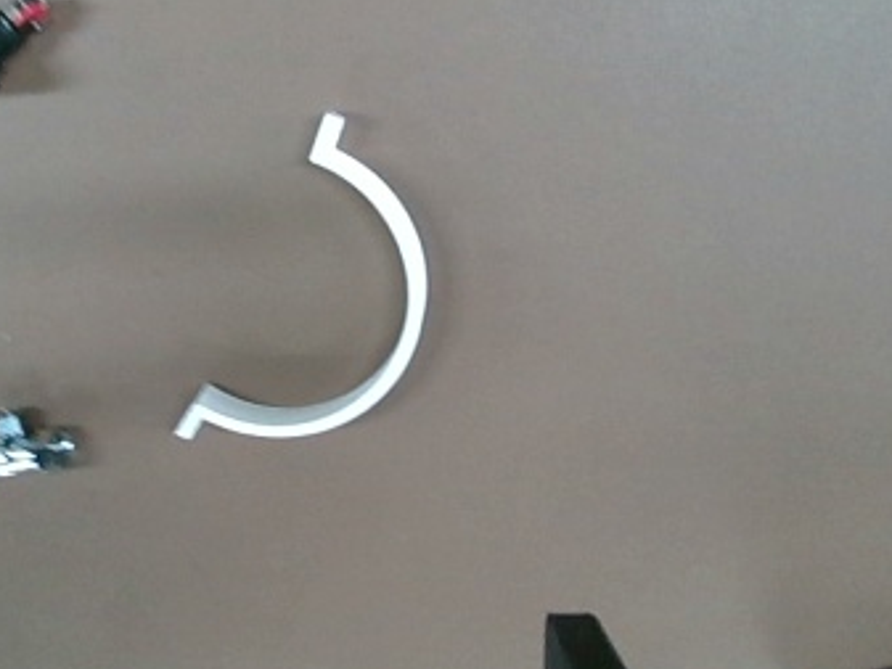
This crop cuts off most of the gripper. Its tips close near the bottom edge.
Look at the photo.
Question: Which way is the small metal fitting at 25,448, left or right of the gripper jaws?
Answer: Left!

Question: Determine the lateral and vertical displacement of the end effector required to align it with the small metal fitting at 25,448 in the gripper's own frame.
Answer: It's 6.0 inches left and 3.3 inches down.

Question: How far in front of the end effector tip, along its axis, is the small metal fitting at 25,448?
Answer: That'd be 16.2 inches.

